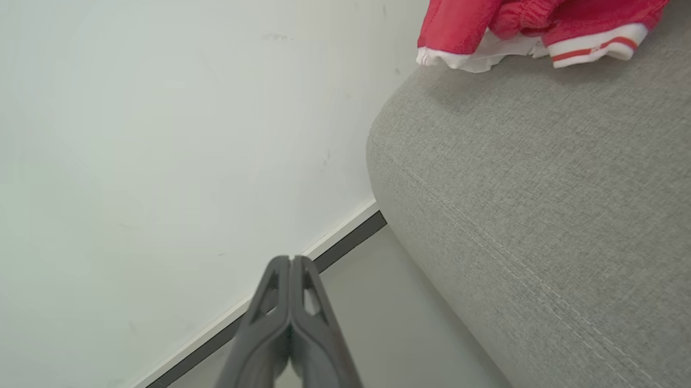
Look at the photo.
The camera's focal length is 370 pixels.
[request] Distance of point (639, 79) from the lens? (in cm) Number only.
[reply] 22.5
[request] closer to camera: point (56, 2) or point (598, 223)?
[reply] point (598, 223)
[request] Estimate the camera's range to point (549, 101). (in cm) Number only.
[reply] 26.3
[request] Depth estimate for point (252, 59), please. (in cm) Number only.
[reply] 60.9
[request] Is distance camera to point (281, 177) smaller than 100 cm? True or false?
[reply] true
